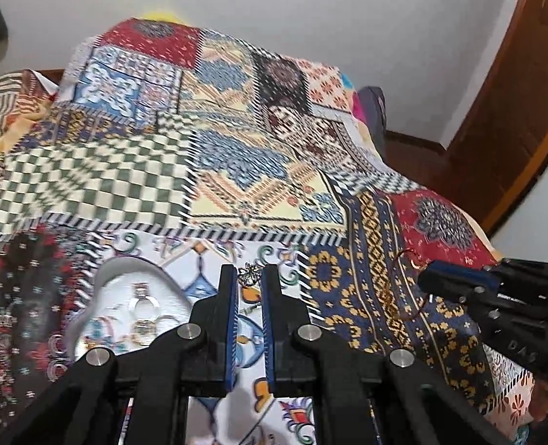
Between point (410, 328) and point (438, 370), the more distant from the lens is point (410, 328).
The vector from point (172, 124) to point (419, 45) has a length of one hundred sixty-six centimetres.
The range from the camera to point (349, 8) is one hundred nineteen centimetres.
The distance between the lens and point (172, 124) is forty-five centimetres.
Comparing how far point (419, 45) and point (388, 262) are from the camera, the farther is point (419, 45).
